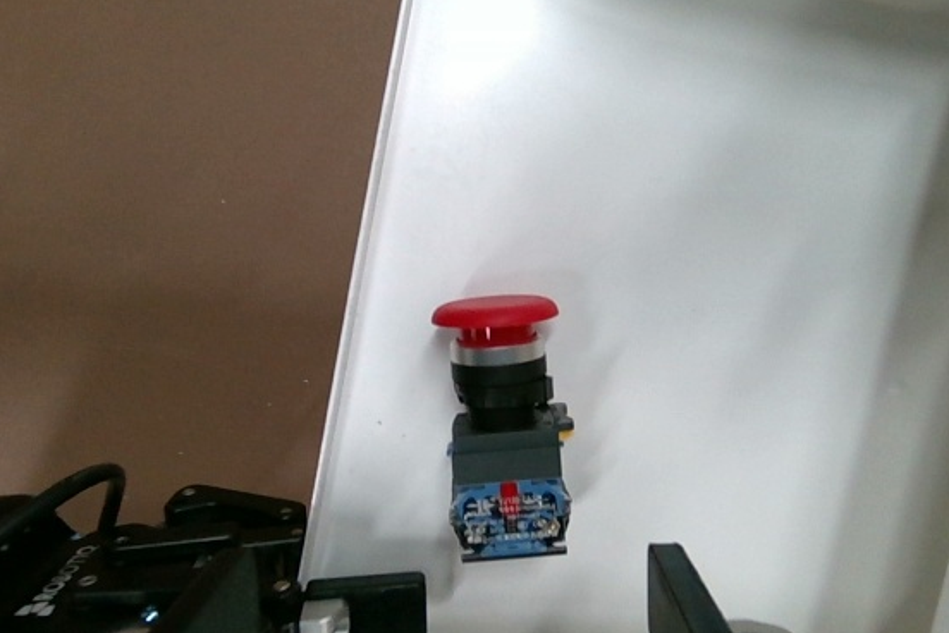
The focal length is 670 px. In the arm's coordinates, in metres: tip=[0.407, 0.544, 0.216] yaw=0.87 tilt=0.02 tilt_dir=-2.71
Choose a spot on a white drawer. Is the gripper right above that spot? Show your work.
White drawer: at (769, 160)
Going straight down, the gripper lands at: (460, 502)
Gap right in the picture ≈ 0.105 m
Gap up in the picture ≈ 0.105 m
Picture right, in the arm's axes = (cos(yaw), sin(yaw)) = (cos(0.87), sin(0.87)) = (0.645, 0.764)
Picture up, in the arm's axes = (-sin(yaw), cos(yaw)) = (-0.764, 0.645)
Move = gap right * picture right + gap up * picture up = 0.105 * (0.645, 0.764) + 0.105 * (-0.764, 0.645) = (-0.012, 0.148) m
Goal = tip + move = (0.407, 0.544) + (-0.012, 0.148) = (0.395, 0.692) m
Distance to move = sqrt((-0.012)^2 + 0.148^2) = 0.148 m
Lined up (within 0.02 m)? 0.148 >= 0.02, so no
